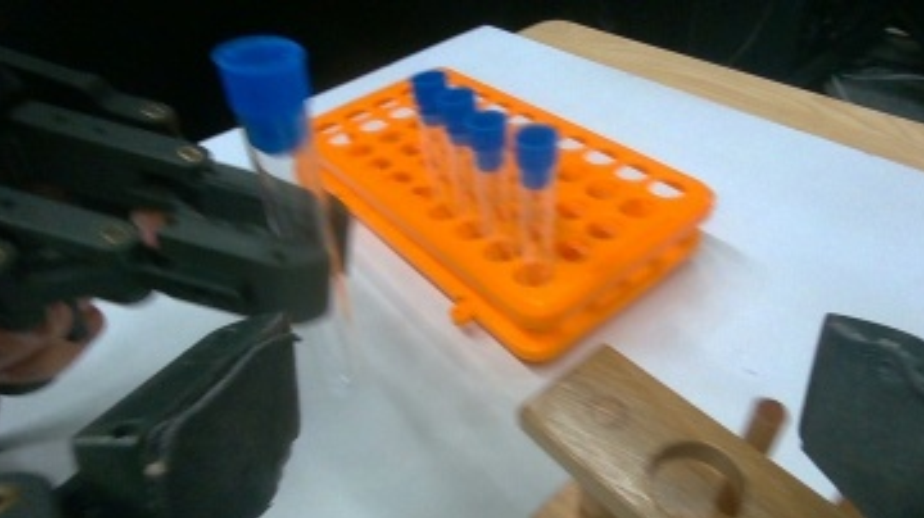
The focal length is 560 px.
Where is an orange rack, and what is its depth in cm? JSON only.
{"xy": [635, 206], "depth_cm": 27.6}
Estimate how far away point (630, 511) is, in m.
0.130
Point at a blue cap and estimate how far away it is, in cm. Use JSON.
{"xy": [260, 62], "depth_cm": 11.0}
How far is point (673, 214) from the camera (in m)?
0.264
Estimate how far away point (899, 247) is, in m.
0.298
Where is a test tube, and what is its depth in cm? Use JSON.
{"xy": [535, 137], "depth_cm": 19.5}
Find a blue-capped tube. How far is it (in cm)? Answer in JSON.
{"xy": [486, 124], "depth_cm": 21.0}
